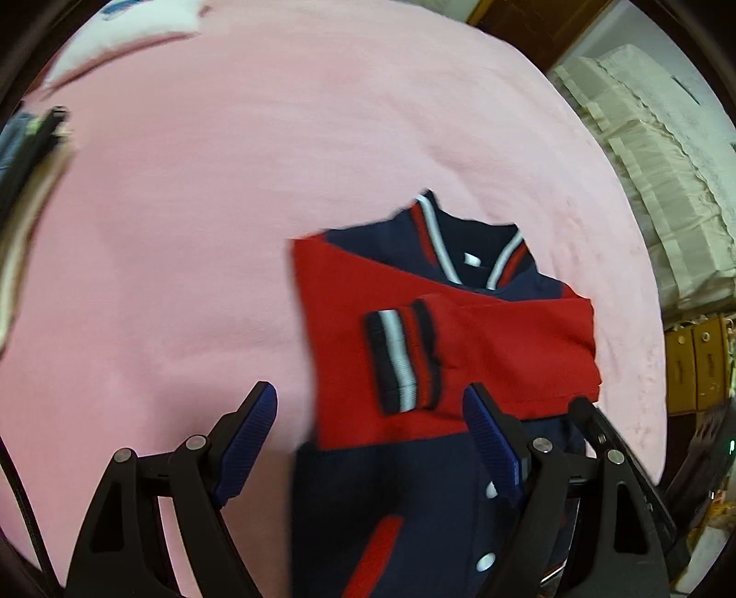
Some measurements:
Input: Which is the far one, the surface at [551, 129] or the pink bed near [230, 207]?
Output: the surface at [551, 129]
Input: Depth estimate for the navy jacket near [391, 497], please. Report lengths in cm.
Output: approximately 13.3 centimeters
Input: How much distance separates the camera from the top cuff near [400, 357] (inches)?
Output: approximately 5.9 inches
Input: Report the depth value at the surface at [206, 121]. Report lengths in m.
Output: approximately 0.180 meters
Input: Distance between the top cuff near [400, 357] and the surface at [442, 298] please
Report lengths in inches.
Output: approximately 1.8 inches
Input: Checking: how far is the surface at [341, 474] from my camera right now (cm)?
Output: approximately 13.4 centimeters
